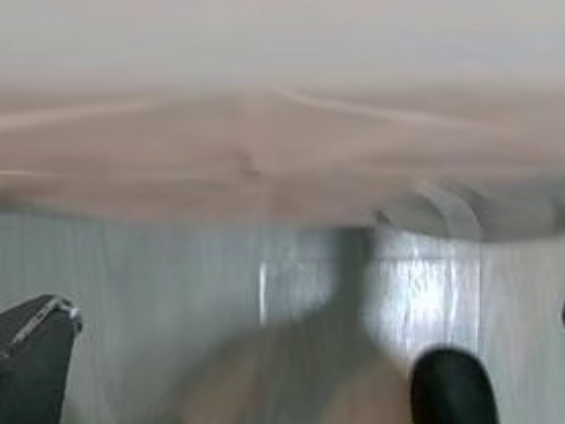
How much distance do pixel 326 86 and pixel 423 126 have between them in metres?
0.037

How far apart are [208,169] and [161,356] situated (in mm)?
405

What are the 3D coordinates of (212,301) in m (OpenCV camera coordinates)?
(-0.057, 0.072, 0.662)

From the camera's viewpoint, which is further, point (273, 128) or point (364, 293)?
point (364, 293)

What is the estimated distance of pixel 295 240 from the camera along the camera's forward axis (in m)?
0.676

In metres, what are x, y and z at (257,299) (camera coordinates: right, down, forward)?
(-0.021, 0.071, 0.667)

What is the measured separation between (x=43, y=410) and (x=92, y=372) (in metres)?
0.576

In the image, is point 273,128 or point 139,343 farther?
point 139,343

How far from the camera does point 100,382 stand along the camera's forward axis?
2.129 feet

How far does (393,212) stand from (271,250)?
0.908 ft

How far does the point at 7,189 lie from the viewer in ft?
0.935

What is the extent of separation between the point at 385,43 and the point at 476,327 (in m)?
0.507

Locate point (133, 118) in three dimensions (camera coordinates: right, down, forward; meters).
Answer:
(-0.044, -0.028, 0.246)

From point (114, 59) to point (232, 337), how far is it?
1.501 ft

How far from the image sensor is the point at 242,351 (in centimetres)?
66.3

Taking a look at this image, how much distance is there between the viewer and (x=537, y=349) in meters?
0.703

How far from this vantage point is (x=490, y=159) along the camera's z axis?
28.2 cm

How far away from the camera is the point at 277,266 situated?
673mm

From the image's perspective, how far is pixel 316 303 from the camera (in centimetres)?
67.6

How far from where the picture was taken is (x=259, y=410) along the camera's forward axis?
65.9 cm
